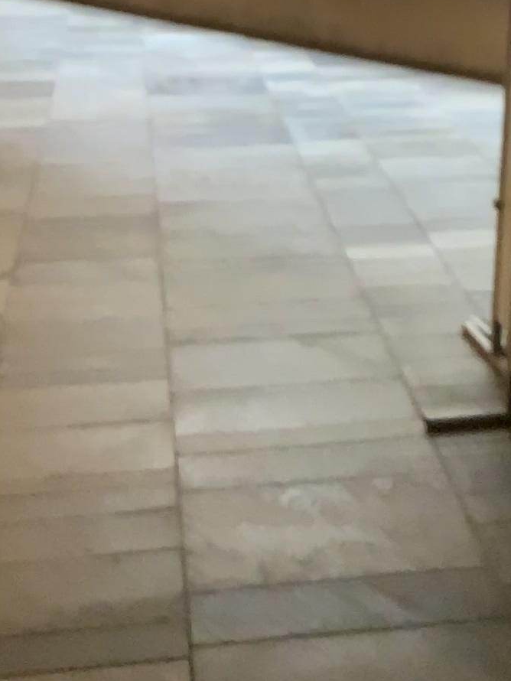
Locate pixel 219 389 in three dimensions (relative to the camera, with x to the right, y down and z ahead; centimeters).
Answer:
(-9, 12, 316)

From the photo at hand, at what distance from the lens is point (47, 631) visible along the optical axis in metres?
2.34

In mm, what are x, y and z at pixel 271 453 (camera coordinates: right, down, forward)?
(37, 256, 2882)

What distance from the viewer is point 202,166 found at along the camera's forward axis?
15.8ft

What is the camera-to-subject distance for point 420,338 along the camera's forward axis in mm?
3414

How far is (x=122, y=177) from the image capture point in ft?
15.4

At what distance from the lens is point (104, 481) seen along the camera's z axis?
2782 millimetres

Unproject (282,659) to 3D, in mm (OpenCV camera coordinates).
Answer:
(49, 559, 2253)

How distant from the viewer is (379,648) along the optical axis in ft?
7.46

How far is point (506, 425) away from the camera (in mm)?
2956

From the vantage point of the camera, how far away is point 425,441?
2912 mm

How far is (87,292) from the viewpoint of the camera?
371 centimetres
